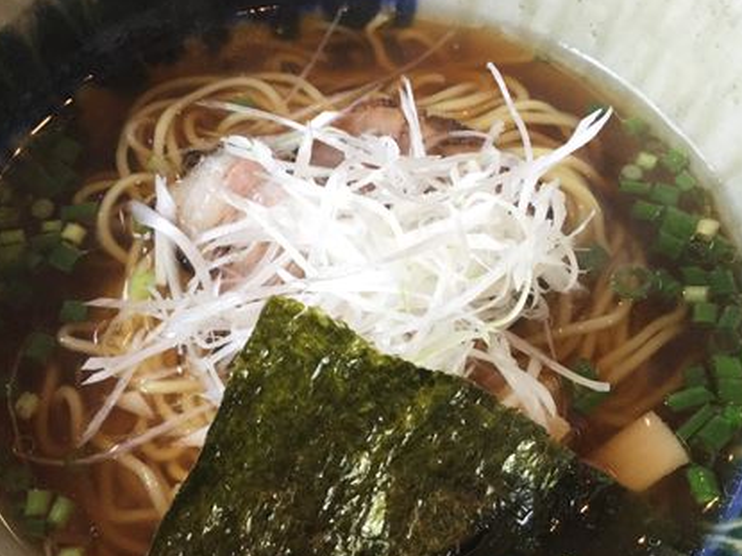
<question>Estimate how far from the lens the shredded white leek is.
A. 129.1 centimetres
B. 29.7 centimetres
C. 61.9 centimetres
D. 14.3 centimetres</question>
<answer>B. 29.7 centimetres</answer>
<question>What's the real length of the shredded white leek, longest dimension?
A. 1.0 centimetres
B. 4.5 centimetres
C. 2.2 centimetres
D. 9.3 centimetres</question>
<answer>D. 9.3 centimetres</answer>
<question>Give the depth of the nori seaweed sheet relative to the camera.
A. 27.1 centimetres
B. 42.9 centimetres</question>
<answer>A. 27.1 centimetres</answer>
